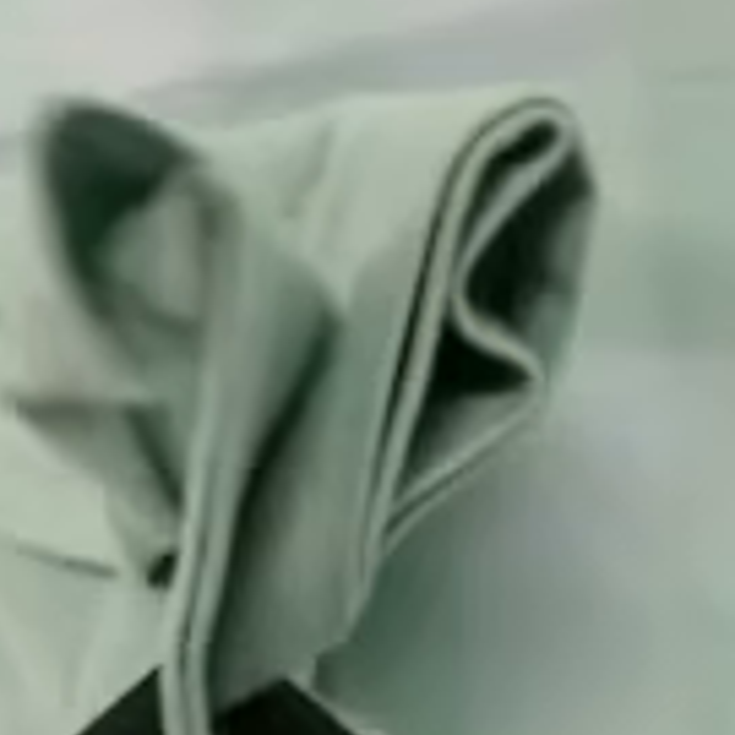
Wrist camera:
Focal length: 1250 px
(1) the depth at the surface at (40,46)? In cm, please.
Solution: 25.2 centimetres
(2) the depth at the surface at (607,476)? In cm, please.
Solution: 20.7 centimetres
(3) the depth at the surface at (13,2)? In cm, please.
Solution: 25.3 centimetres
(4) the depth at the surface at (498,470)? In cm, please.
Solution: 21.7 centimetres
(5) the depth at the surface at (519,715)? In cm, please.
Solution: 22.6 centimetres
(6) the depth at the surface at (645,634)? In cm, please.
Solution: 21.0 centimetres
